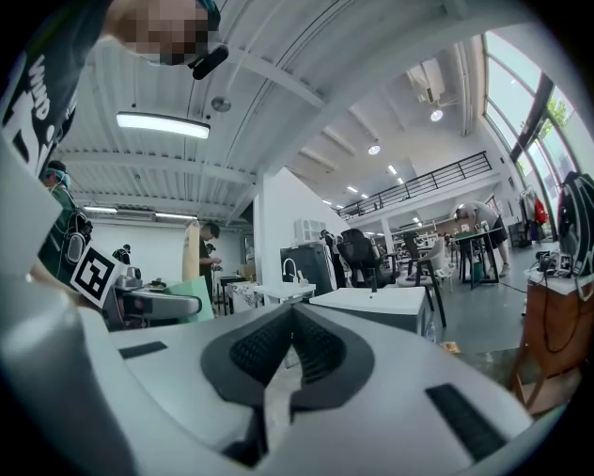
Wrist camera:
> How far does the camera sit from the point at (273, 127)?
1.62 metres
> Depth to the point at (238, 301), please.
1.88 metres
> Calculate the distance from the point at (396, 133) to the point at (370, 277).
7.20 metres
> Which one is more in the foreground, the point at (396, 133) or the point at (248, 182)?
the point at (248, 182)
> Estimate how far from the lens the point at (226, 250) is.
4.57 metres
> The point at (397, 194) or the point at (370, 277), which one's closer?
the point at (370, 277)
